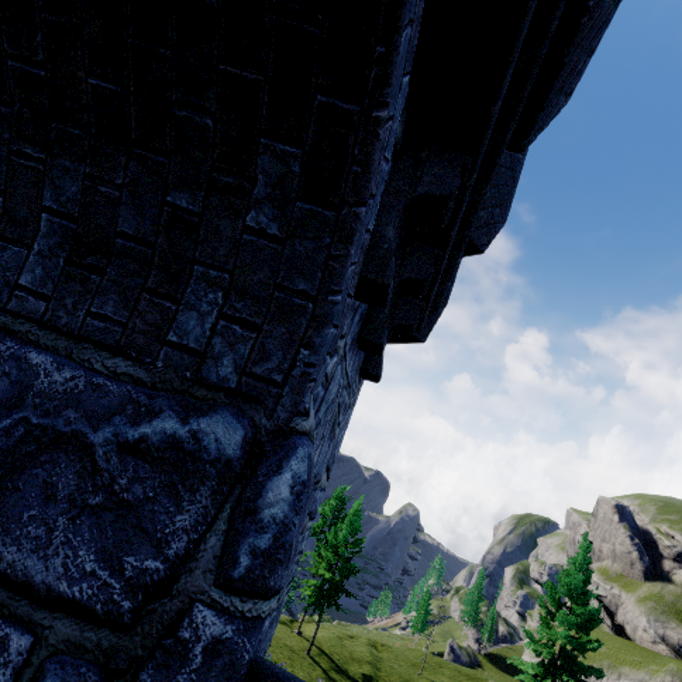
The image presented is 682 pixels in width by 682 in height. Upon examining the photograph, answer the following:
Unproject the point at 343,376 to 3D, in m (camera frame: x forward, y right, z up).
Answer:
(3.17, 0.02, -0.26)

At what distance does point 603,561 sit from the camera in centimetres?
7261

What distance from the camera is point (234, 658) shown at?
149cm

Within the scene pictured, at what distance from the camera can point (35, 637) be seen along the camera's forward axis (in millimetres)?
1496

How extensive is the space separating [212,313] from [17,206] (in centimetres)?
94

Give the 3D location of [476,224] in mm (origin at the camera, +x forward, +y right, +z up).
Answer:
(5527, 1656, 1385)

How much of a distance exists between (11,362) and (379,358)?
2.90 meters

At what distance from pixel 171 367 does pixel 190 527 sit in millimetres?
602

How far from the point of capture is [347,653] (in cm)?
3833

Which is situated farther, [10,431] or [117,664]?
[10,431]

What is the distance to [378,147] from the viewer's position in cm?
156

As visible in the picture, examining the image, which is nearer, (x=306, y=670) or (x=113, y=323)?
(x=113, y=323)

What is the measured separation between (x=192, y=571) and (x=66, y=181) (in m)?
1.57

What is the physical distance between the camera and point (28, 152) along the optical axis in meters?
1.88

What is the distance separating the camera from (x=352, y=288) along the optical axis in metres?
1.91

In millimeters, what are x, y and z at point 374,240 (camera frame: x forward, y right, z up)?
(2307, 172, 497)

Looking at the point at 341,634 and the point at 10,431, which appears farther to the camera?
the point at 341,634

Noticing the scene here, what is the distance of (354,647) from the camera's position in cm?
4033

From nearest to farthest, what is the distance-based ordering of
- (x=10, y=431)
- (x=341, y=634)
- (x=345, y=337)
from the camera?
(x=10, y=431), (x=345, y=337), (x=341, y=634)

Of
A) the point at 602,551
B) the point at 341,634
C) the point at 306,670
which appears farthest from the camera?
the point at 602,551

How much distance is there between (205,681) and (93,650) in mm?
393

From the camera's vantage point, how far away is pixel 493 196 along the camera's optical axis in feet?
18.8

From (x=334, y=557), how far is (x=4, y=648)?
127 ft
